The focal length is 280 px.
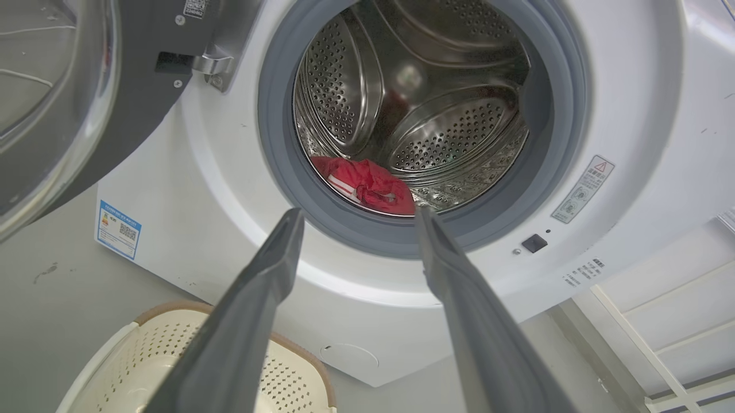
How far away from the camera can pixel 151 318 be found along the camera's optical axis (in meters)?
0.343

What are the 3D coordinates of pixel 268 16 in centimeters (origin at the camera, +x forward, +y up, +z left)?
(26.0, 16.8, 9.1)

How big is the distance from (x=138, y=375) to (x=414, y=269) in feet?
1.416

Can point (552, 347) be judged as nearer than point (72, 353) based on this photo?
No

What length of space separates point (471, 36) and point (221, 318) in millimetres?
659

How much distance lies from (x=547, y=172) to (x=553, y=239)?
0.316 ft

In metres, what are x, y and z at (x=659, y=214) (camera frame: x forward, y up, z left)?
(0.285, -0.018, -0.308)

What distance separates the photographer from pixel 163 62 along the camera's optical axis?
0.229m

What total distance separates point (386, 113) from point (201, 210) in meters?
0.460

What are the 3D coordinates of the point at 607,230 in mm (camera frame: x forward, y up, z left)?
(305, -37, -266)

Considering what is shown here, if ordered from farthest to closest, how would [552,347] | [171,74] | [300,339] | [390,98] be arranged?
1. [552,347]
2. [390,98]
3. [300,339]
4. [171,74]

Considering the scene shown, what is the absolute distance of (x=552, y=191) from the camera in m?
0.312

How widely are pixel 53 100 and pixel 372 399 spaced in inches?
26.88

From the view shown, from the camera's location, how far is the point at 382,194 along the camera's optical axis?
0.527 metres

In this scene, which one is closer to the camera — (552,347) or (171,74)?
(171,74)

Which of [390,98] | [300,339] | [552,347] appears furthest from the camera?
[552,347]

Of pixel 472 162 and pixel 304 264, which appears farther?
pixel 472 162

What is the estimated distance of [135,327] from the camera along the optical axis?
12.71 inches

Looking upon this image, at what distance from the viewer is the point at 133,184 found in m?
0.371

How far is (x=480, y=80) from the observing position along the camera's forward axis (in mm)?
612

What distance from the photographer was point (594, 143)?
0.905 ft

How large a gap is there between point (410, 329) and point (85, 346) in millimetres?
485

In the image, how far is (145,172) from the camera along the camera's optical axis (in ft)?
1.166
